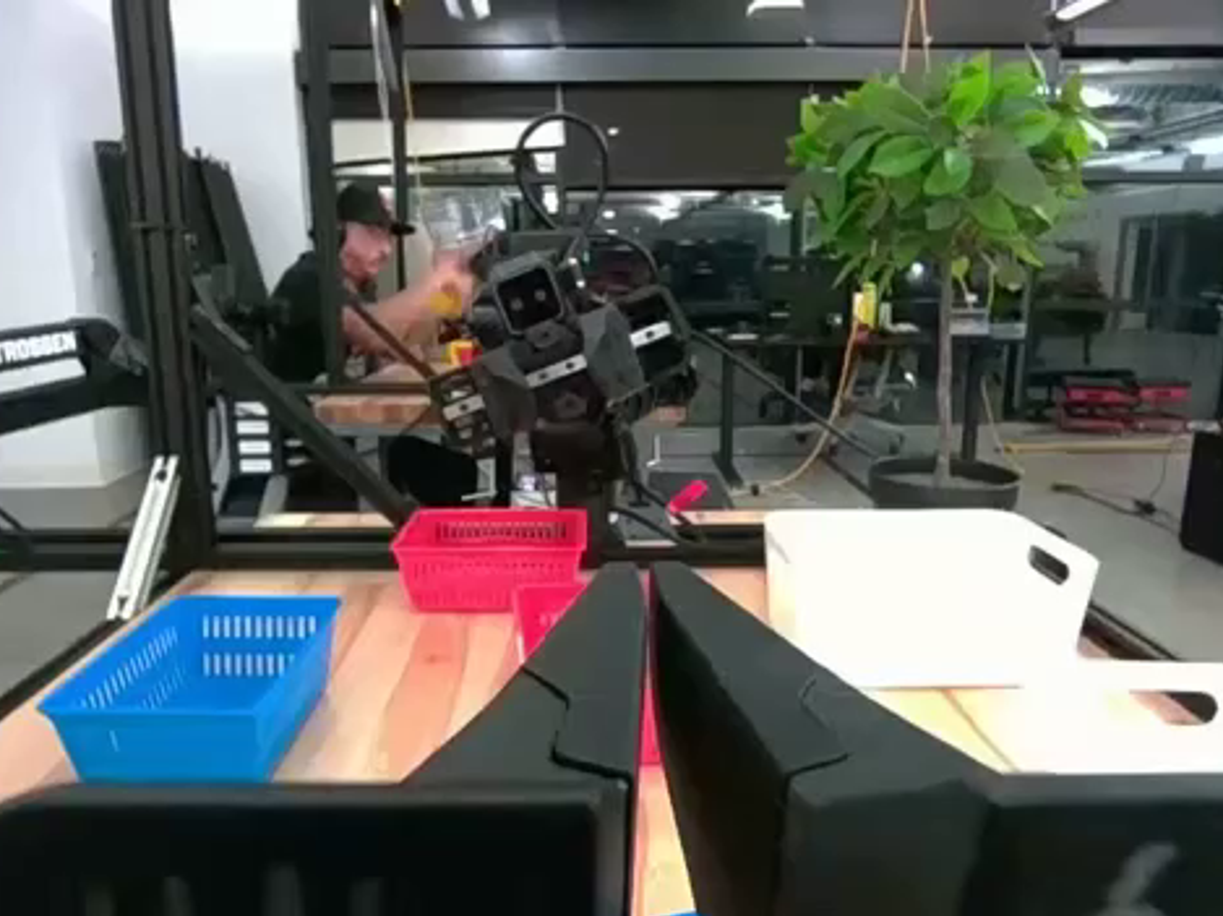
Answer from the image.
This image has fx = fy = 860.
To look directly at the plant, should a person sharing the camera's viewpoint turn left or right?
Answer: right
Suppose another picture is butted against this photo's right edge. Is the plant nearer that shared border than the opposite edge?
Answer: yes
